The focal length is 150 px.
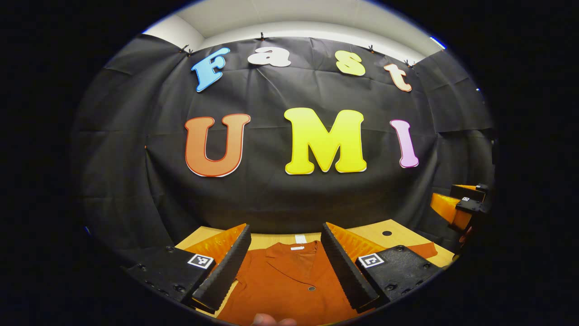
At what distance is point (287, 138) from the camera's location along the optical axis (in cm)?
58.2

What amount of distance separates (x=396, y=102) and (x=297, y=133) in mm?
686

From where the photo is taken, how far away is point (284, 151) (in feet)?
1.91

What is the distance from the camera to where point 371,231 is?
1.908ft

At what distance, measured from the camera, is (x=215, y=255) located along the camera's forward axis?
2.98 inches

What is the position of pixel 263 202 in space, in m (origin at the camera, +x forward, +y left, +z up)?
(0.596, 0.107, -0.174)

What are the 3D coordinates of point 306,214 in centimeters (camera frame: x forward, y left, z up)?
(60.9, -8.2, -24.2)

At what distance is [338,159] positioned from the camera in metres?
0.59

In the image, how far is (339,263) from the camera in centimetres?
8.0

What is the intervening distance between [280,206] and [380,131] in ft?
2.07

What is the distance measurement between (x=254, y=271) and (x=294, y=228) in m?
0.32

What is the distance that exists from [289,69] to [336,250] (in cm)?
80.0

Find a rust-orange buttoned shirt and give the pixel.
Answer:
(289, 280)

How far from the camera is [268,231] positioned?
2.103 feet

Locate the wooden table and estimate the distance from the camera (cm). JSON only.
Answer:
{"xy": [398, 235], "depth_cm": 47.4}

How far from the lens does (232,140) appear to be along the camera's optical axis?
581mm
